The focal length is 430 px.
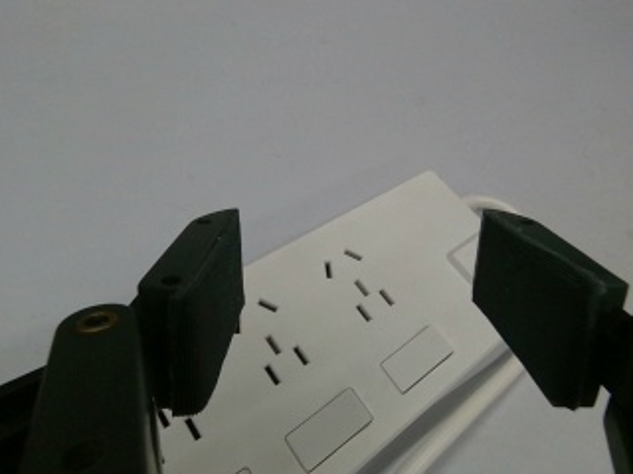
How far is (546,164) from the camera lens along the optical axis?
271 millimetres

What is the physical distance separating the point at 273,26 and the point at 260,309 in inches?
8.82

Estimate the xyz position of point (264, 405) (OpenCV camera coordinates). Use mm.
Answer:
(-18, 59, 149)

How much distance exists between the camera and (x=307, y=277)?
0.582ft

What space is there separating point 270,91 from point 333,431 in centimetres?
20.1

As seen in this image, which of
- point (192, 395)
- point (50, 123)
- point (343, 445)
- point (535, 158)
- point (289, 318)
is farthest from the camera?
point (535, 158)

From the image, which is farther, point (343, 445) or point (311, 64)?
point (311, 64)

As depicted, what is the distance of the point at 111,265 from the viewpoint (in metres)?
0.195

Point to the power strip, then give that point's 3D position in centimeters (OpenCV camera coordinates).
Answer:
(376,326), at (2.4, 3.6, 17.0)

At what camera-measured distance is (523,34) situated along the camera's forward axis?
1.160 ft

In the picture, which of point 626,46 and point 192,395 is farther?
point 626,46

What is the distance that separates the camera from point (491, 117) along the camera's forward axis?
0.288 meters

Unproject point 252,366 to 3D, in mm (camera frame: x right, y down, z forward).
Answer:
(-23, 47, 155)

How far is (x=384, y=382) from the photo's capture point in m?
0.159

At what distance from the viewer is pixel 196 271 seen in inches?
3.15

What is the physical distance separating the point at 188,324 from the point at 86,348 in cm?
1.6

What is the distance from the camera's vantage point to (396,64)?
303mm

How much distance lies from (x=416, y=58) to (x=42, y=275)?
0.271m
